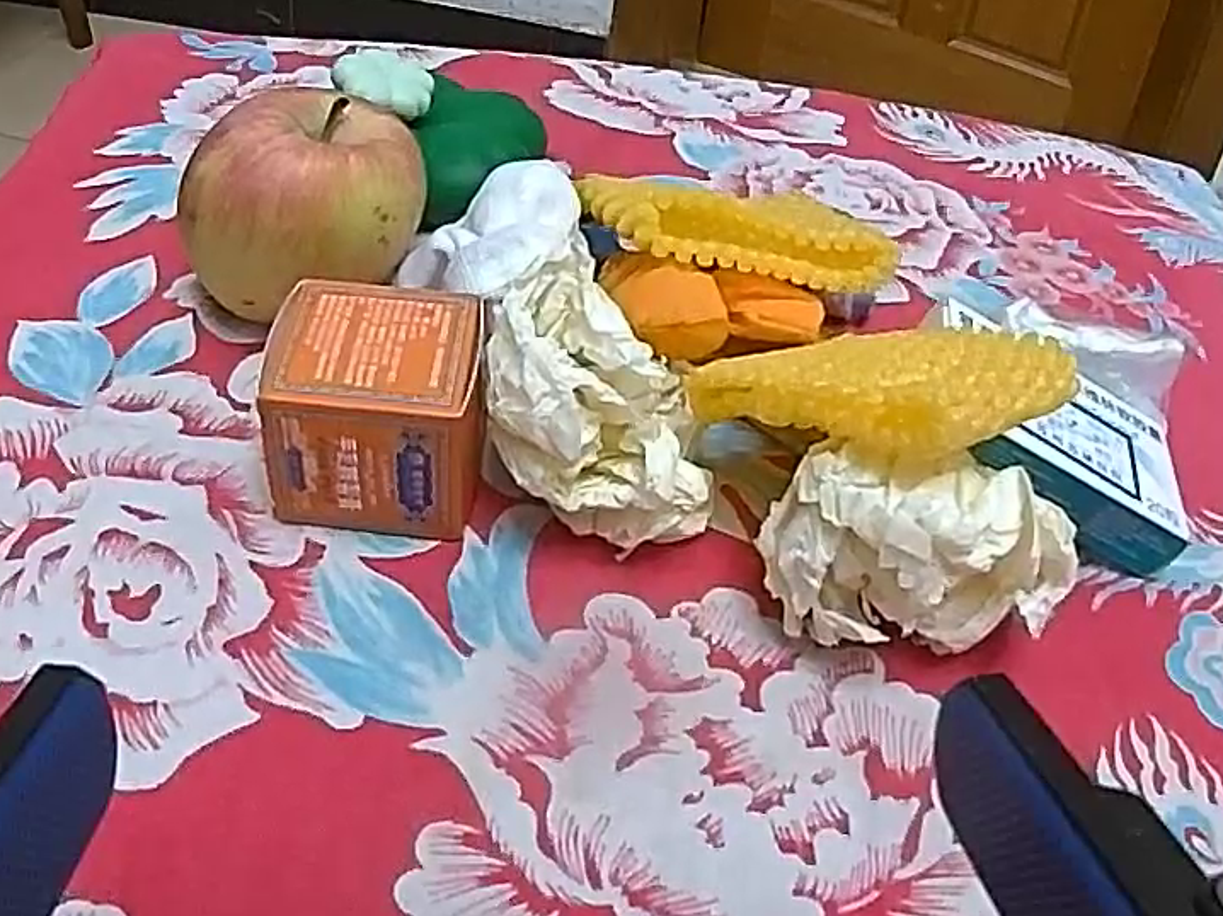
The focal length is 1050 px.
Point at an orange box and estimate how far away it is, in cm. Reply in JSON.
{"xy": [368, 375], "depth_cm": 23.6}
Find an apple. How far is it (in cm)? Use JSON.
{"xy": [302, 183], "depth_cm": 27.5}
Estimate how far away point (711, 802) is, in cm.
20.7
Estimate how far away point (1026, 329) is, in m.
0.30
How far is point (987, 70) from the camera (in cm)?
161.5
